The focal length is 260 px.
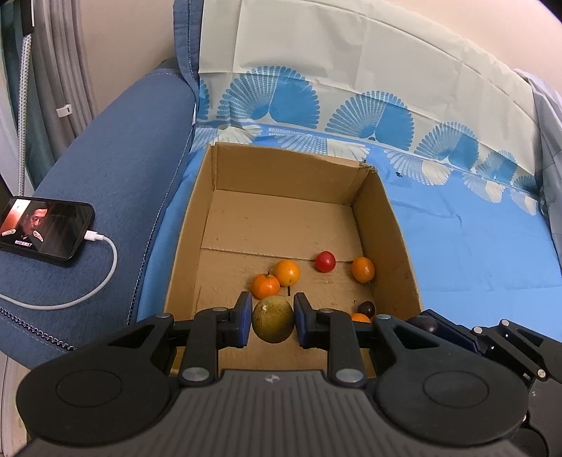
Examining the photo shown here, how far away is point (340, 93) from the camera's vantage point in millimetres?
589

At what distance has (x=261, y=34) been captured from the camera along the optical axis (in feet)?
1.582

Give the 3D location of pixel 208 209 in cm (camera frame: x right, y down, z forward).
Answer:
(-11.1, -4.3, 43.0)

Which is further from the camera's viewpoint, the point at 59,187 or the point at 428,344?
the point at 59,187

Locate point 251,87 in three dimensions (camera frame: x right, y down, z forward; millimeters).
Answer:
(-57, -361, 566)

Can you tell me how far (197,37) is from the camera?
481mm

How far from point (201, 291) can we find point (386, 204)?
30.2 centimetres

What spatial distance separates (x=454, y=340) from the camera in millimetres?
137

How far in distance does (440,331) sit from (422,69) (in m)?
0.708

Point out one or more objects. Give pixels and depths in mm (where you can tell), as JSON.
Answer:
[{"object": "small dark fruit", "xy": [368, 308], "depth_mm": 343}, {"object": "phone", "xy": [42, 230]}, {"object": "white charging cable", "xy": [104, 283]}, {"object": "round yellow-green fruit", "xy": [273, 322], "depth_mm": 128}, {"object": "open cardboard box", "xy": [400, 239], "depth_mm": 328}, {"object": "blue armrest", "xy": [116, 176], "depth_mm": 305}]

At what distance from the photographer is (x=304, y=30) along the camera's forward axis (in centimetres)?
47.8

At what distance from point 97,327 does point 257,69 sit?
23.85 inches

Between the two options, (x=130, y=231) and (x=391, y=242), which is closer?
(x=130, y=231)

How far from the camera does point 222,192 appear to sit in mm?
463

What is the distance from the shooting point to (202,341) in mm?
77

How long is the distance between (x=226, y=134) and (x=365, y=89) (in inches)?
15.08

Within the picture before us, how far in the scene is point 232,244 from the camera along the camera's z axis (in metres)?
0.401

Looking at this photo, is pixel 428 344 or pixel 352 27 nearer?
pixel 428 344
